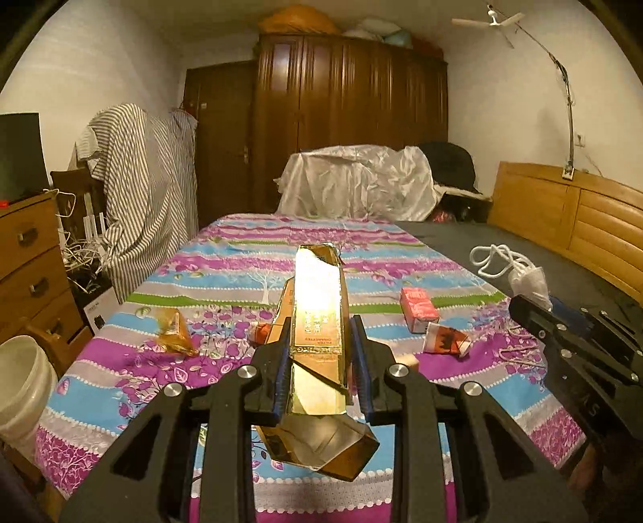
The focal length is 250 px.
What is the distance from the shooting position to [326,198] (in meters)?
1.627

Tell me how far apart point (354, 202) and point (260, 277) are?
118.9 centimetres

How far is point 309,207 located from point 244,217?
518 millimetres

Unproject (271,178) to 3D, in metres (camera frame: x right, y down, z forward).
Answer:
(-0.463, -0.767, 2.017)

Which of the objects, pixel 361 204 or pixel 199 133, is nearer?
pixel 361 204

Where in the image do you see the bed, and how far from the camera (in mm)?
[225, 274], 608 mm

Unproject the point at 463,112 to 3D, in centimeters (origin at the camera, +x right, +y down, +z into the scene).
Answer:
(134.9, -149.5, 176.2)

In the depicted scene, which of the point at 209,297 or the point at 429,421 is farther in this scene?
the point at 209,297

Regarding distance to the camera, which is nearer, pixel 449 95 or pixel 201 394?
pixel 201 394

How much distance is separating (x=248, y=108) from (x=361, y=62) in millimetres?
1263

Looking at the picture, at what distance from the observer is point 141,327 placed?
0.345 m

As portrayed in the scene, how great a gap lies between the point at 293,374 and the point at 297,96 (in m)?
2.312

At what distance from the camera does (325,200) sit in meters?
1.629

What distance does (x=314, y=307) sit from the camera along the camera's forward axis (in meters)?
0.104

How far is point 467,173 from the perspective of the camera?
1.700 meters

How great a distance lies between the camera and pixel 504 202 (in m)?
1.410

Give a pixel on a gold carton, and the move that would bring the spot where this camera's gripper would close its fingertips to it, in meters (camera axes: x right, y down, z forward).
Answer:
[318,322], offset (-0.002, -0.012, -0.031)

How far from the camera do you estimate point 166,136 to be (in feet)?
4.772

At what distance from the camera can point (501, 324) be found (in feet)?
1.443
